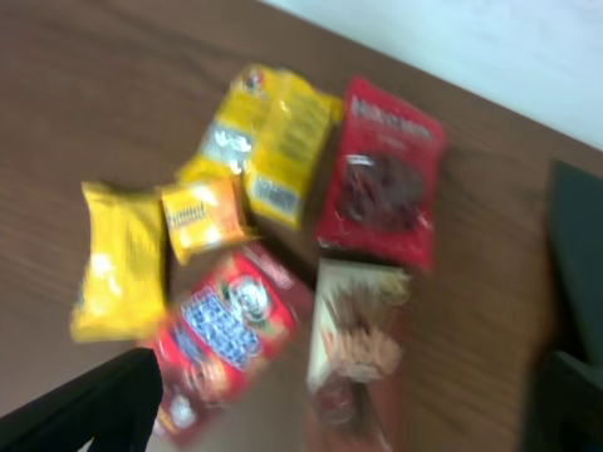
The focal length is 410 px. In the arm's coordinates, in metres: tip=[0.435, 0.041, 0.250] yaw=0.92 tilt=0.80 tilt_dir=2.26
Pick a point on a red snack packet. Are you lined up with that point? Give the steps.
Red snack packet: at (376, 221)
Where the gripper would land if lowered straight down: (271, 361)
Offset right in the image ≈ 0.083 m
Offset up in the image ≈ 0.120 m
Image right, in the arm's axes = (cos(yaw), sin(yaw)) = (cos(0.92), sin(0.92)) = (0.606, 0.796)
Image up, in the arm's axes = (-sin(yaw), cos(yaw)) = (-0.796, 0.606)
Move = offset right * image right + offset up * image up = 0.083 * (0.606, 0.796) + 0.120 * (-0.796, 0.606) = (-0.045, 0.139) m
Goal = tip + move = (0.435, 0.041) + (-0.045, 0.139) = (0.390, 0.180) m
Distance to move = sqrt((-0.045)^2 + 0.139^2) = 0.146 m
Lined up (within 0.02 m)? 0.146 >= 0.02, so no
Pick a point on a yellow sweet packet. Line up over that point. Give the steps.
Yellow sweet packet: at (119, 309)
Where the gripper would land if lowered straight down: (271, 361)
Offset right in the image ≈ -0.116 m
Offset up in the image ≈ 0.035 m
Image right, in the arm's axes = (cos(yaw), sin(yaw)) = (cos(0.92), sin(0.92)) = (0.606, 0.796)
Image up, in the arm's axes = (-sin(yaw), cos(yaw)) = (-0.796, 0.606)
Move = offset right * image right + offset up * image up = -0.116 * (0.606, 0.796) + 0.035 * (-0.796, 0.606) = (-0.098, -0.071) m
Goal = tip + move = (0.435, 0.041) + (-0.098, -0.071) = (0.337, -0.030) m
Distance to move = sqrt((-0.098)^2 + (-0.071)^2) = 0.121 m
Lined up already (within 0.02 m)? 0.121 >= 0.02, so no
